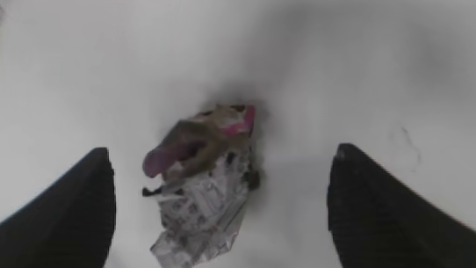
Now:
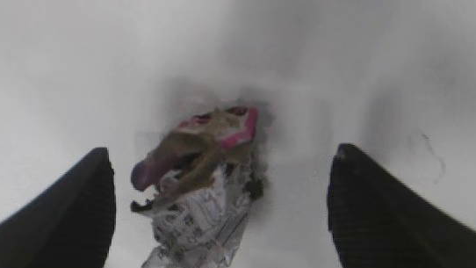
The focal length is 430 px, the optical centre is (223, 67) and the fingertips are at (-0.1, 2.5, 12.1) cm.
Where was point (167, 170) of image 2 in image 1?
[174, 162]
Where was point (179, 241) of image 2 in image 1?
[184, 227]
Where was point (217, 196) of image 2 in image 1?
[218, 184]
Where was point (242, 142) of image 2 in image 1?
[242, 132]
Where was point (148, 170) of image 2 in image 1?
[159, 155]
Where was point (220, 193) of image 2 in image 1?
[222, 181]
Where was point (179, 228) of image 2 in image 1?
[184, 216]
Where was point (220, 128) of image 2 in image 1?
[222, 117]
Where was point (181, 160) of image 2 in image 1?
[187, 150]
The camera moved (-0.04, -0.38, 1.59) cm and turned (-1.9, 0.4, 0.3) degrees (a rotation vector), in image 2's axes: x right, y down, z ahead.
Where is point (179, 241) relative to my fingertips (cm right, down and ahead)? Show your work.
Match in image 1: (184, 227)
Lens distortion: small
Without the rotation = (184, 227) rotated by (1.9, -0.4, -0.3) degrees = (182, 211)
Parallax in y = 211 - 241 = -30 px
Pixels from centre = 211 - 67 = 144 px
Depth = (focal length * move down - pixels from centre * move ahead) / parallax = (430 * (-0.38) - 144 * 1.59) / (-30) = (-163.4 - 228.96) / (-30) = -392.36 / (-30) = 13.1 cm
Right of the camera = (x - centre x) * depth / focal length = (179 - 223) * 13.1 / 430 = -1.3 cm
Down from the camera = (y - centre y) * depth / focal length = (241 - 67) * 13.1 / 430 = 5.3 cm
Offset = (right, down, depth) - fingertips = (-1.3, 5.3, 13.1) - (-0.1, 2.5, 12.1) = (-1.2, 2.8, 1.0) cm
Between the fingers? no
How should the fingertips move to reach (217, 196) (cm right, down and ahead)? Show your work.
Match in image 1: (218, 184)
Lens distortion: small
Without the rotation = (218, 184) rotated by (1.9, -0.4, -0.3) degrees = (216, 169)
Parallax in y = 169 - 196 = -27 px
Pixels from centre = 169 - 67 = 102 px
Depth = (focal length * move down - pixels from centre * move ahead) / parallax = (430 * (-0.38) - 102 * 1.59) / (-27) = (-163.4 - 162.18) / (-27) = -325.58 / (-27) = 12.1 cm
Right of the camera = (x - centre x) * depth / focal length = (217 - 223) * 12.1 / 430 = -0.2 cm
Down from the camera = (y - centre y) * depth / focal length = (196 - 67) * 12.1 / 430 = 3.6 cm
Offset = (right, down, depth) - fingertips = (-0.2, 3.6, 12.1) - (-0.1, 2.5, 12.1) = (-0.1, 1.1, 0.0) cm
Between the fingers? yes
